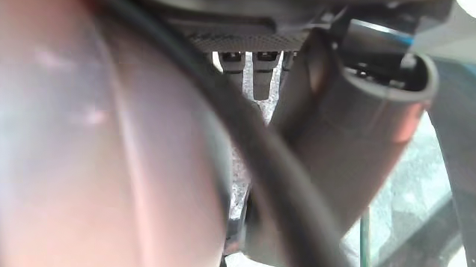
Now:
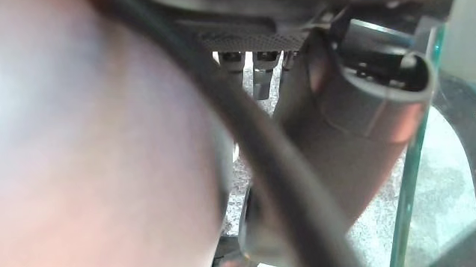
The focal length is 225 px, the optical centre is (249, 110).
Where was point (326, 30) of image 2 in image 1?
on the gripper
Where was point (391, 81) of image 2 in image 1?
on the gripper
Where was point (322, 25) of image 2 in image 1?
on the gripper
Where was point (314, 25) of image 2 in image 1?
on the gripper
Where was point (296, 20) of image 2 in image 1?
on the gripper
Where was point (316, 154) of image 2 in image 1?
on the gripper
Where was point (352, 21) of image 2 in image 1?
on the gripper
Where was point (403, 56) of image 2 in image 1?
on the gripper
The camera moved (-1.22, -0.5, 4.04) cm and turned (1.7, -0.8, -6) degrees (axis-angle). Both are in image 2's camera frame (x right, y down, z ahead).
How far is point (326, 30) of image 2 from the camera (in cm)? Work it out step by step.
In image 1: it moves with the camera, so can't triangulate
Estimated depth ≈ 6.0 cm
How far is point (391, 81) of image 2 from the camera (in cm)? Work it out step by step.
In image 1: it moves with the camera, so can't triangulate
Estimated depth ≈ 5.5 cm
